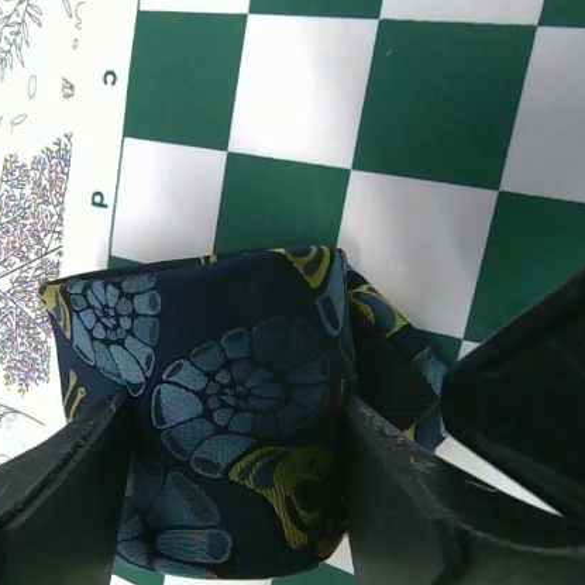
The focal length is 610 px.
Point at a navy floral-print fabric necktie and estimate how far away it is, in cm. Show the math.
Position in the image: (241, 337)
Opposite edges: (231, 254), (280, 576)
Apparent span = sqrt((280 - 231)^2 + (576 - 254)^2) = 326 px
True span ≈ 6.6 cm
Depth = focal length * true span / apparent span = 610 * 6.6 / 326 = 12.3 cm
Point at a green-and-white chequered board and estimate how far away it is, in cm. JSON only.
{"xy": [453, 130], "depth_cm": 14.8}
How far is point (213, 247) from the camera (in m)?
0.18
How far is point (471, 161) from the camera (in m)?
0.15
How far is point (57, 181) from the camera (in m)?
0.20
